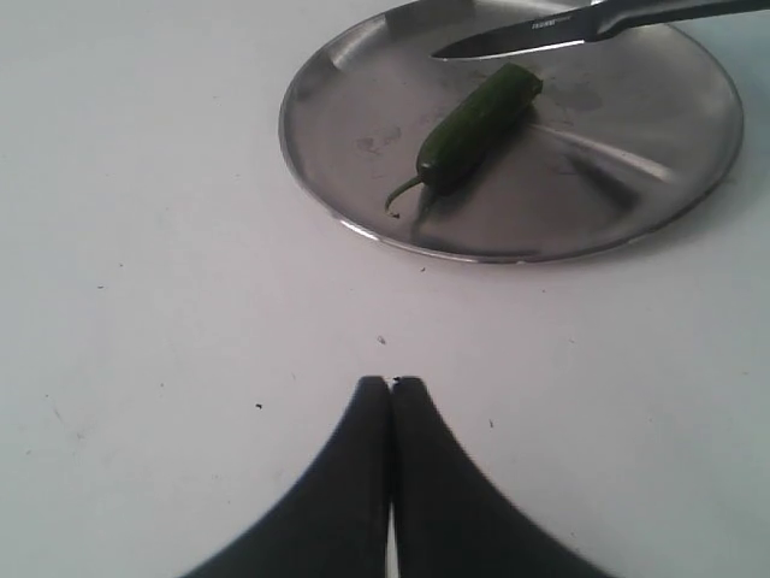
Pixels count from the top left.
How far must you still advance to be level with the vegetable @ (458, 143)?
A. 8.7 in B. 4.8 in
A
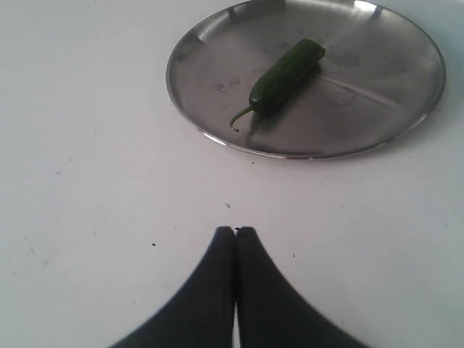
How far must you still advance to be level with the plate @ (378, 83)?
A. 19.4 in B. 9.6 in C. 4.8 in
B
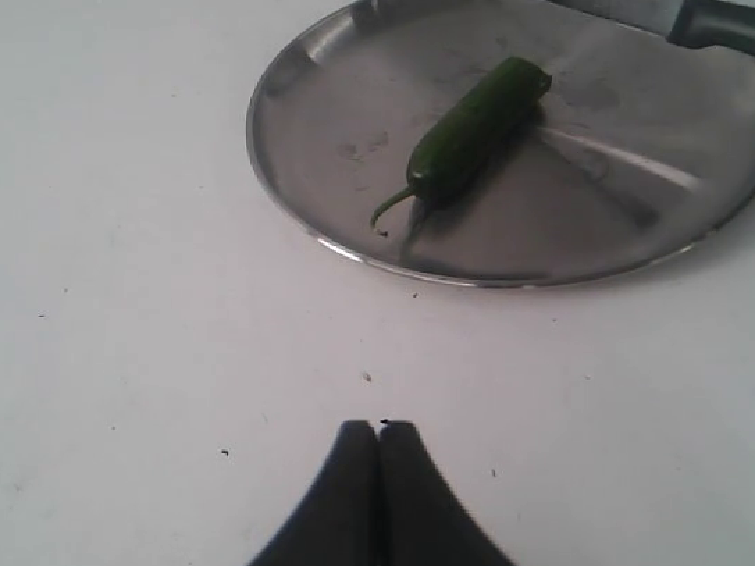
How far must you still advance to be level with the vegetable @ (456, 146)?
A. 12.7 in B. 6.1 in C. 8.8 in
C
